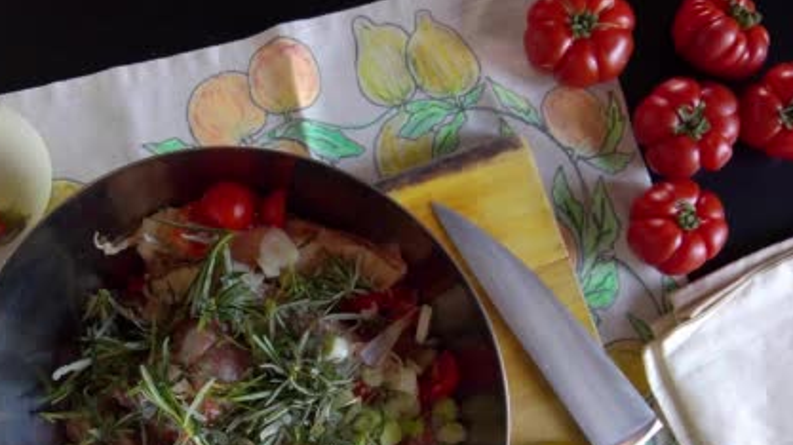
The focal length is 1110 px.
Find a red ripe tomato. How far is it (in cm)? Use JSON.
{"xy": [687, 126], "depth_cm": 68.3}
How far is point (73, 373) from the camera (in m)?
0.632
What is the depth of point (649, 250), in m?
0.673
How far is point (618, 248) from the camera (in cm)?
69.5
